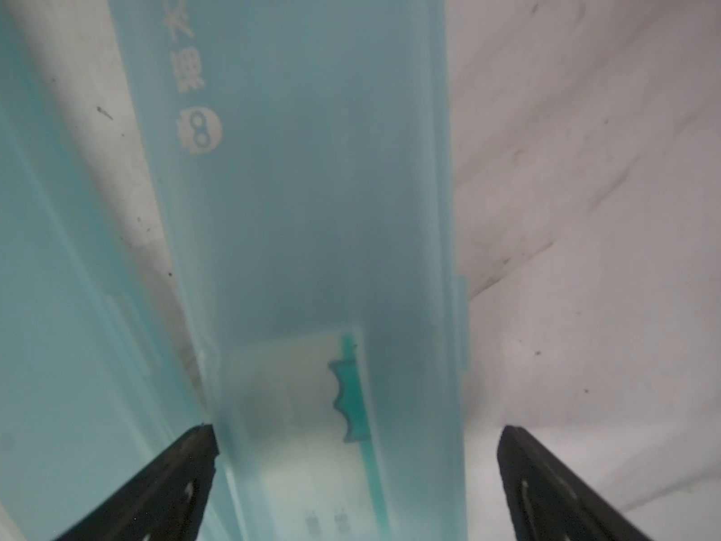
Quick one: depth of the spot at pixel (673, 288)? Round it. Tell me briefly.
The depth is 9 cm.
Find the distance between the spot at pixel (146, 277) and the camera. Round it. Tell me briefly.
Its depth is about 10 cm.
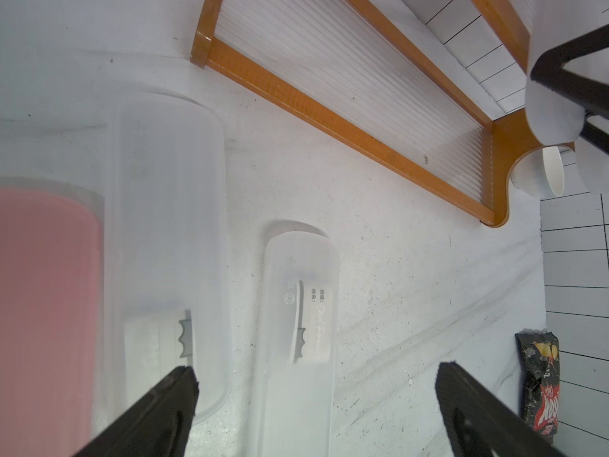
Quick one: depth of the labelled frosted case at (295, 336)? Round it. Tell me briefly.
The depth is 23 cm.
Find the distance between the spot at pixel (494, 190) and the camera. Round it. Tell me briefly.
Its depth is about 45 cm.
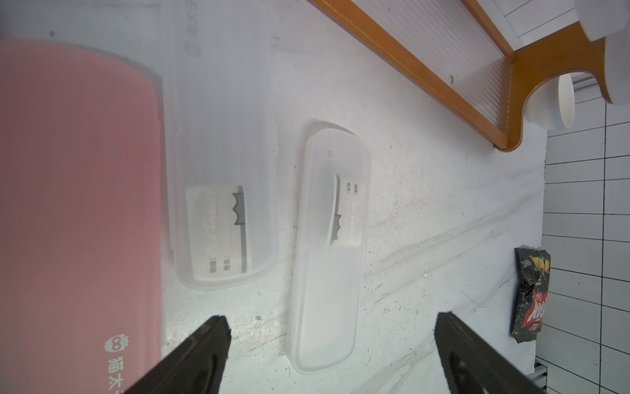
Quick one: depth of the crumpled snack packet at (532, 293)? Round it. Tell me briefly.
The depth is 46 cm.
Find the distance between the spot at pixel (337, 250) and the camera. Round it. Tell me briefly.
Its depth is about 23 cm.
